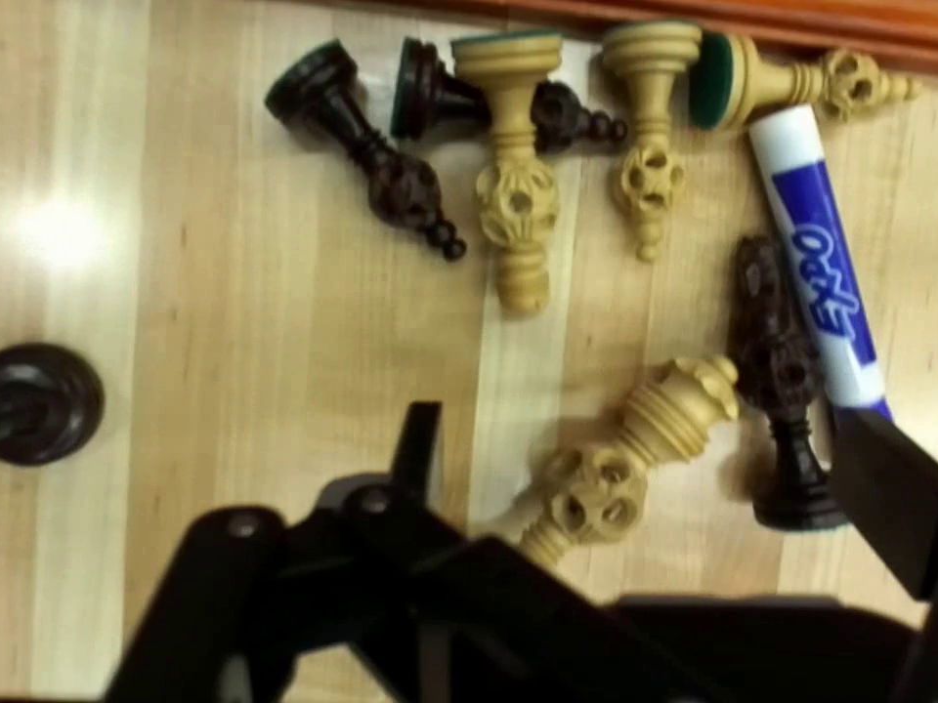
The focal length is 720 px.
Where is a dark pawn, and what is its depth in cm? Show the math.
Position in the image: (42, 406)
Opposite edges: (5, 461), (46, 342)
Size in pixels = √((46 - 5)² + (461 - 342)²) = 126 px
True size ≈ 3.5 cm
Distance from the camera = focal length × true size / size in pixels = 720 × 3.5 / 126 = 20.0 cm
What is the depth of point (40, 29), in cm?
20.6
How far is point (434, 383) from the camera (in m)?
0.22
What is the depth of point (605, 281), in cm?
22.5
